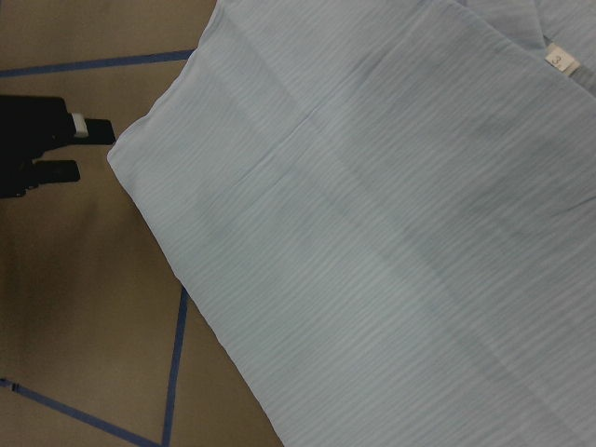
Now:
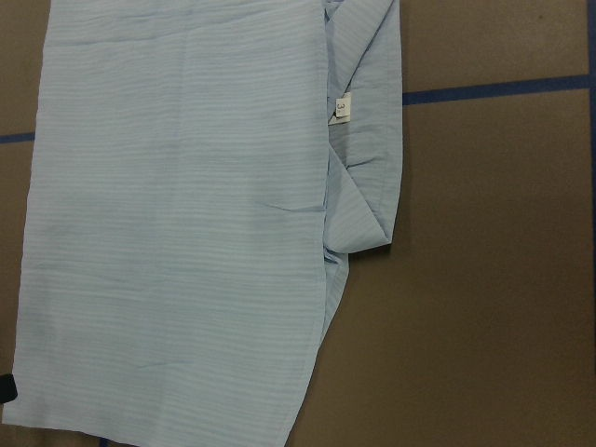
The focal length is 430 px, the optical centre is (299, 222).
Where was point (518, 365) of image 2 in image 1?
out of view
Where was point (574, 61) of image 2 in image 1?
out of view
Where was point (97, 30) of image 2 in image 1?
out of view
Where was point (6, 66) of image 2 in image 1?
out of view
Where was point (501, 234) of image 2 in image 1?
out of view
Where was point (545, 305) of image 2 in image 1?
out of view
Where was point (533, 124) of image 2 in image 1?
out of view
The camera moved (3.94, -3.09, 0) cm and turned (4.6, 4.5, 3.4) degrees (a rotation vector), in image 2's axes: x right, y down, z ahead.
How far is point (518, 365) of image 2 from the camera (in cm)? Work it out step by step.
In image 1: out of view, so can't triangulate
Depth by eye ≈ 28.5 cm
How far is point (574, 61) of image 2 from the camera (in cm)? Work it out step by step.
In image 1: out of view, so can't triangulate
Depth by eye ≈ 29.7 cm
